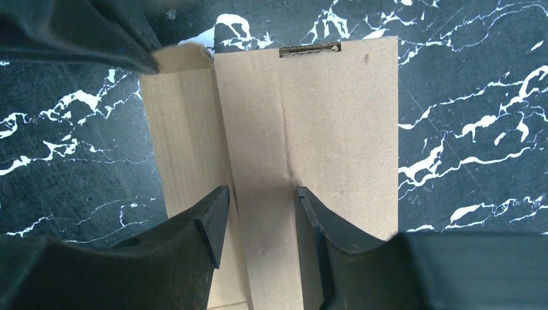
Q1. Would a move to the left bring the gripper in line with the cardboard at (x=309, y=119)? True or false?
A1. false

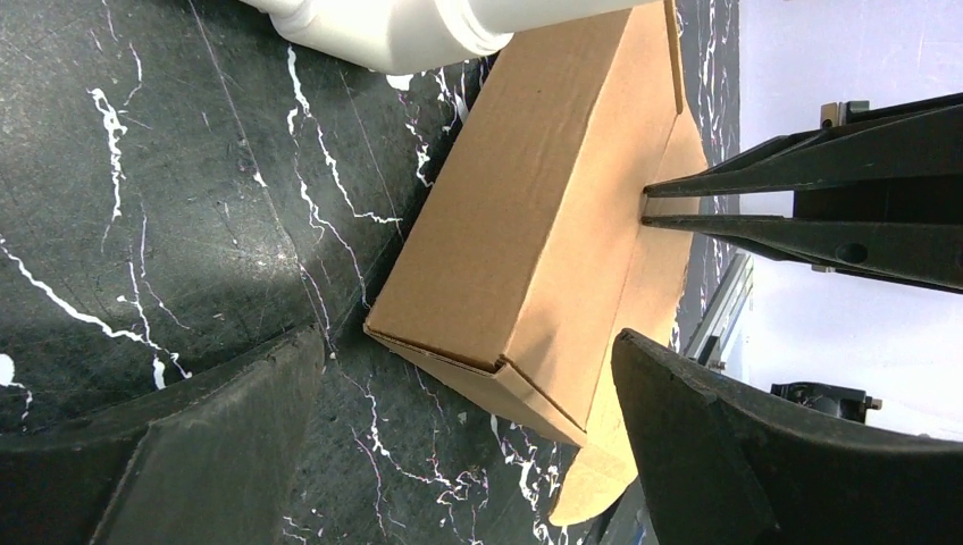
Q2. Would a move to the left bring the gripper in line with the box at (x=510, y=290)? True or false?
A2. false

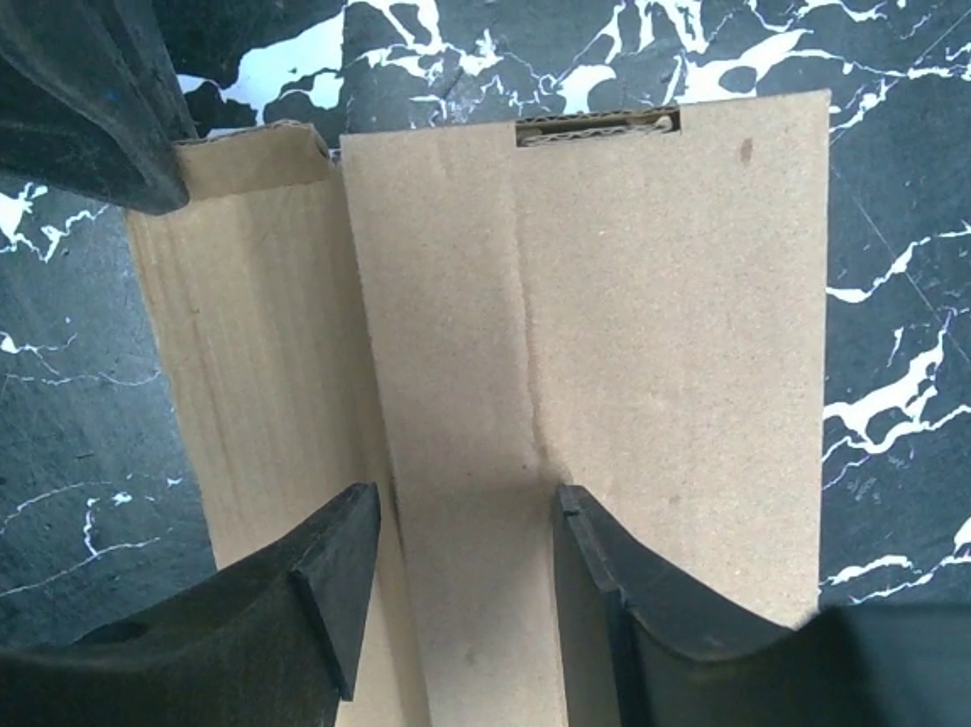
Q3. Would a move to the left bring the gripper in line with the cardboard at (x=579, y=322)? True or false?
A3. false

